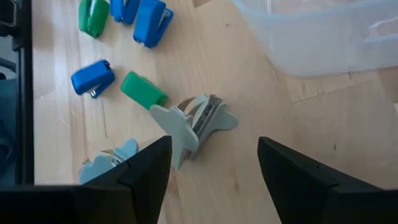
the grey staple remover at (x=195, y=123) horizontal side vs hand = left
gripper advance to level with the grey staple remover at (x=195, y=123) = 3.2 cm
